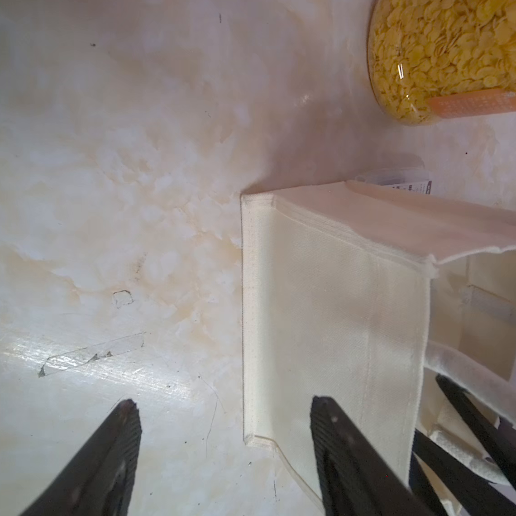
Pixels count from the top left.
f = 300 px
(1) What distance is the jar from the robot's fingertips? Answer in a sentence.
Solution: Right now, the jar is 287 millimeters from the gripper tips.
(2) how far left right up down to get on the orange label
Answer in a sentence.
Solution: The lateral and vertical move bringing the gripper in line with the orange label is 210 millimeters to the right and 77 millimeters up.
